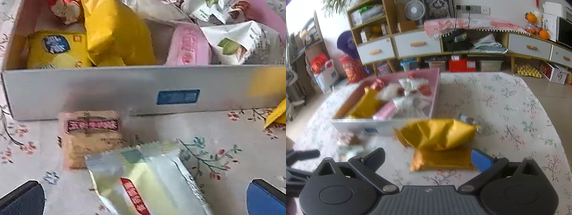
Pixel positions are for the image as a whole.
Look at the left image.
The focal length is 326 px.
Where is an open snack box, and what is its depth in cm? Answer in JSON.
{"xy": [102, 97], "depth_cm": 22.6}
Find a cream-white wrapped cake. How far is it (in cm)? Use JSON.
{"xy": [161, 208], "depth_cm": 17.6}
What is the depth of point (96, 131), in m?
0.208
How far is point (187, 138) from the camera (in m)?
0.236
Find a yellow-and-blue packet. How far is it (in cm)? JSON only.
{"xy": [57, 51], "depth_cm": 25.6}
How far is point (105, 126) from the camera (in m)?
0.211
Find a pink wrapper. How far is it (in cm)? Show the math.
Position in the image: (187, 51)
Opposite edges: (170, 45), (208, 45)
Apparent span = 208 - 170 = 38 px
Actual span ≈ 3.3 cm
Depth = focal length · actual span / apparent span = 326 · 3.3 / 38 = 28.3 cm
